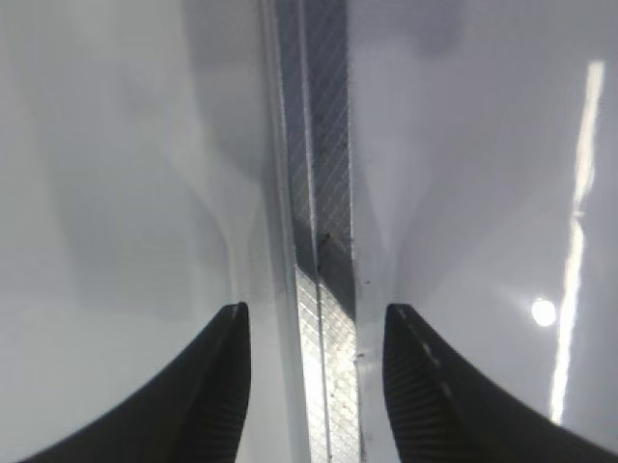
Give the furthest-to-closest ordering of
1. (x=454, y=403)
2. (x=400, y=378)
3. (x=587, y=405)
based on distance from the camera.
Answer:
(x=587, y=405)
(x=400, y=378)
(x=454, y=403)

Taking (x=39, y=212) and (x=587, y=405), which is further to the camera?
(x=587, y=405)

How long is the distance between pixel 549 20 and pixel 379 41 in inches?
1.53

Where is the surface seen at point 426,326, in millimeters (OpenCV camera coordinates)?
(25, 24, 103)

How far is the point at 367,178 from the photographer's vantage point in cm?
12.0

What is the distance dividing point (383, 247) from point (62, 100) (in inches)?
3.32

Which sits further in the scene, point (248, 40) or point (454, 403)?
point (248, 40)

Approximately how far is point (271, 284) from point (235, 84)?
0.174 ft

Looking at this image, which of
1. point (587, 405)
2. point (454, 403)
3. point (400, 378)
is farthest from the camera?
point (587, 405)

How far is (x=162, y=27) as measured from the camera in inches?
3.91

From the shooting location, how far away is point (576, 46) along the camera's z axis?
112 mm

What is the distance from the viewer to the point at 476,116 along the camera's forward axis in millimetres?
118

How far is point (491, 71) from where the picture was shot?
114 millimetres

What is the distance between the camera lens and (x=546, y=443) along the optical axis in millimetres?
64

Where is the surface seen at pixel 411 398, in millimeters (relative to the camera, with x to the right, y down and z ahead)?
(20, 36, 94)

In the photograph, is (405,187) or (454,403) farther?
(405,187)

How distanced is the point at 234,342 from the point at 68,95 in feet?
0.21

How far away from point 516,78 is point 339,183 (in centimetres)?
4.9

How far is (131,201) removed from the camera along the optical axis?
0.369 feet

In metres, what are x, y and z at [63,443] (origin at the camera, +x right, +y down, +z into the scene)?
(-0.034, 0.030, 0.064)

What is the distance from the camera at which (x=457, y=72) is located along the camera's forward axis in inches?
4.46

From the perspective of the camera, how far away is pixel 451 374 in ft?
0.28

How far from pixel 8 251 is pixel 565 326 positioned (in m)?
0.15
